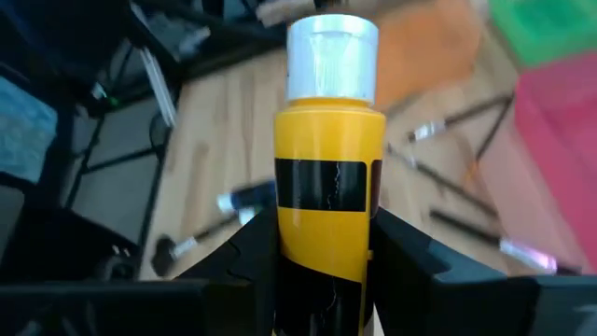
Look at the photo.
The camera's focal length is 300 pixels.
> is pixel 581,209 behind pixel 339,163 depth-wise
yes
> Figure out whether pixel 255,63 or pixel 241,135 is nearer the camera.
pixel 241,135
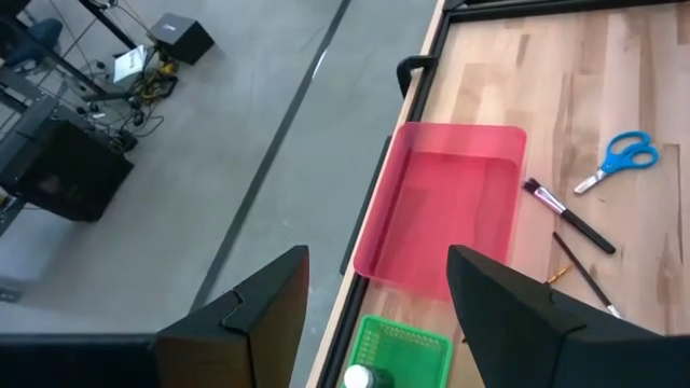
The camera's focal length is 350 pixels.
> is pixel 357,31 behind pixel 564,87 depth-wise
yes
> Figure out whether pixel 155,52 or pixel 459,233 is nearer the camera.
pixel 459,233
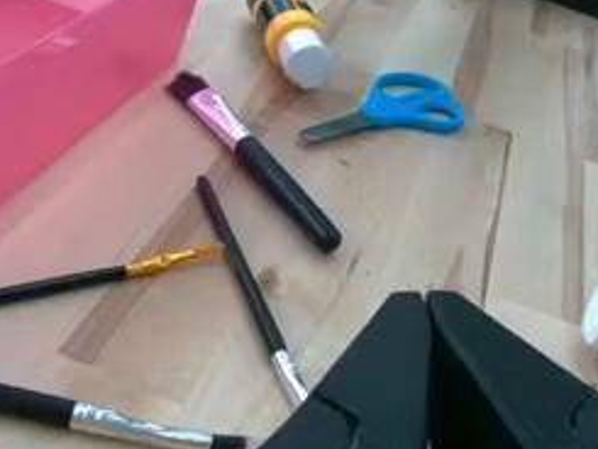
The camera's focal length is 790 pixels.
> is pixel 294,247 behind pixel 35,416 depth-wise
yes
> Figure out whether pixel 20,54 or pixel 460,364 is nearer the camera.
pixel 460,364
